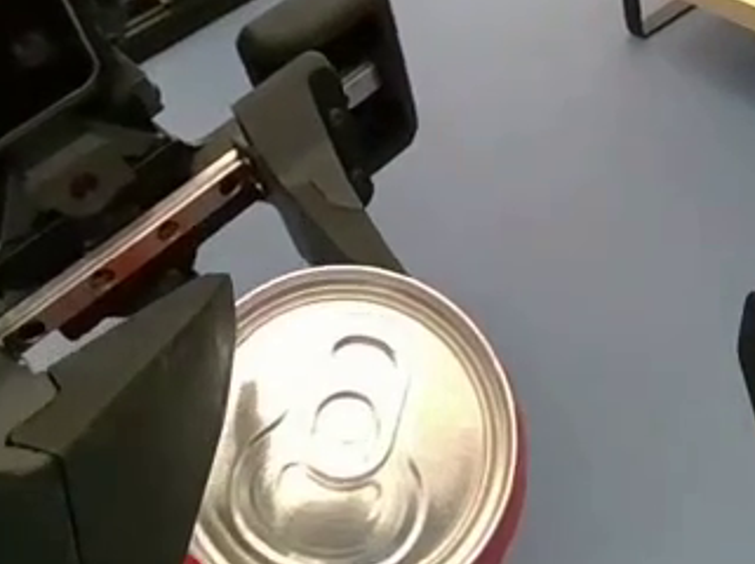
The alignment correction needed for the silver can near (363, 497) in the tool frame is 22 mm to the left and 40 mm down.
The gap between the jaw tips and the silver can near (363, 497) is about 47 mm.
